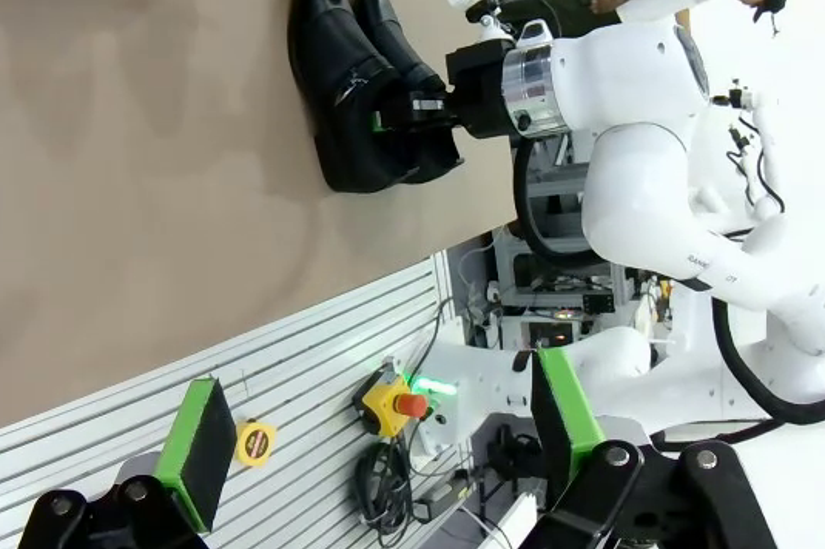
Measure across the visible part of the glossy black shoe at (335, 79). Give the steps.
Physical size ≈ 10.1 cm
Opposite edges: (301, 90), (388, 64)
Size in pixels = √((388 − 301)² + (90 − 64)²) = 91 px
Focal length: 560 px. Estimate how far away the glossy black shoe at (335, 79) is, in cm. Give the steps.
Distance = focal length × physical size / size in pixels = 560 × 10.1 / 91 = 62.2 cm
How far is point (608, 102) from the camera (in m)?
0.450
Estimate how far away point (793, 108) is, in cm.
289.8
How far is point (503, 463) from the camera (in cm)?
279.1
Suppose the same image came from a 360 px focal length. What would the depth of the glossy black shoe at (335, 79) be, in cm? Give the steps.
Distance = focal length × physical size / size in pixels = 360 × 10.1 / 91 = 40.0 cm
